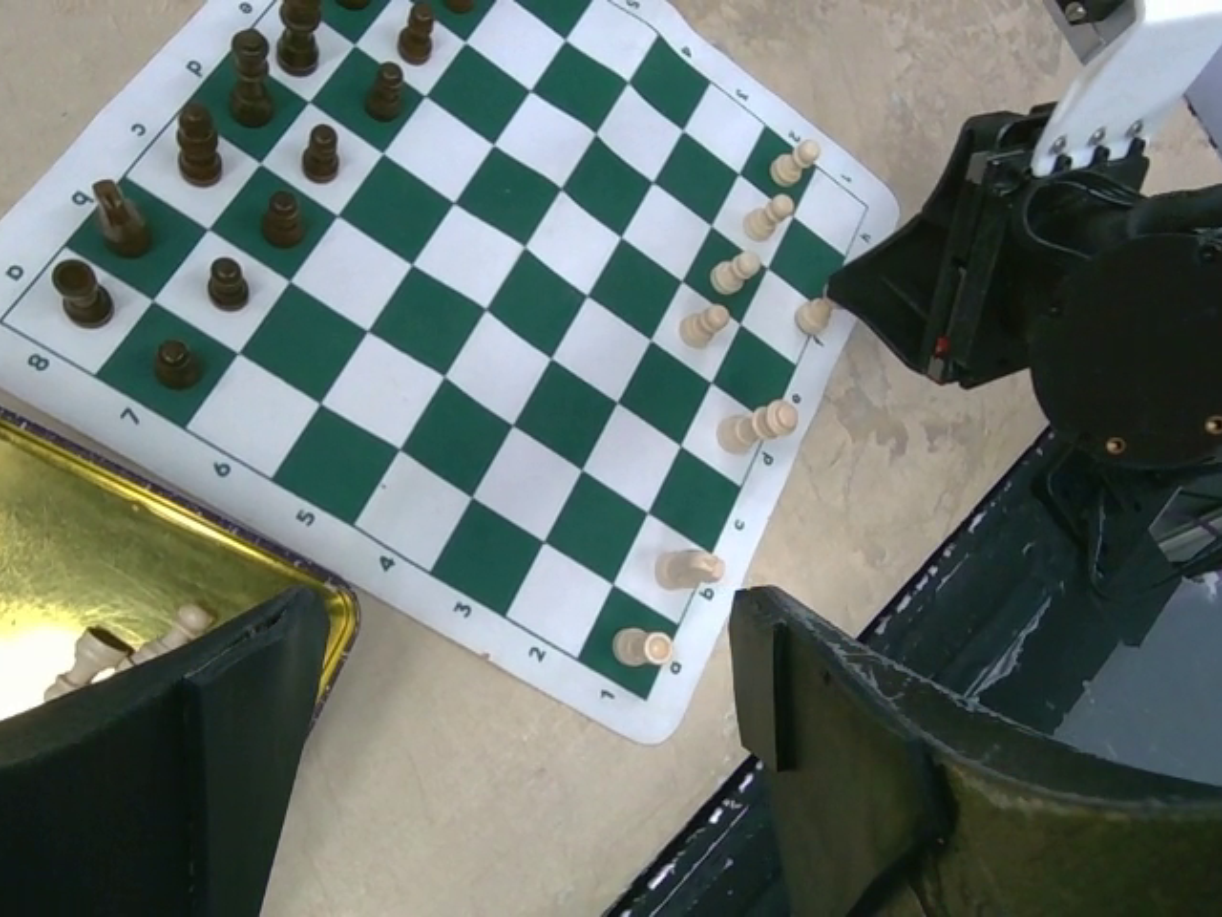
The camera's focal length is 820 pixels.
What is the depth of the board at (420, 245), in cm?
36.1
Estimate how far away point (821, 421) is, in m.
0.423
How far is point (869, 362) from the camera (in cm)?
44.0
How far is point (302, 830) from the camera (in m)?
0.306
